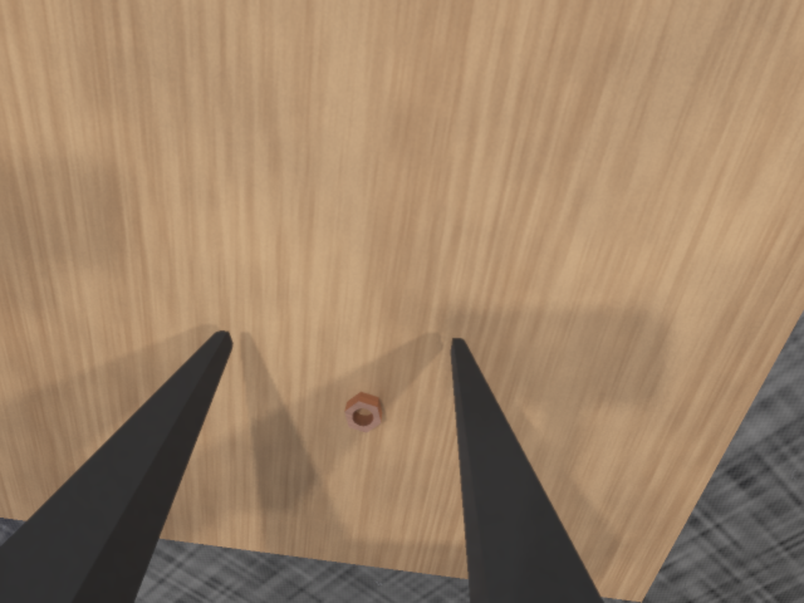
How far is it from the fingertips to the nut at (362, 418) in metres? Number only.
0.038
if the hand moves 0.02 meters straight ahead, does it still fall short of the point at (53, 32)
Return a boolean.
True
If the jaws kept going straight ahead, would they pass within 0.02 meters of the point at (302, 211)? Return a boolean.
False
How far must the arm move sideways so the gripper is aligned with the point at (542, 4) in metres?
right: 0.059
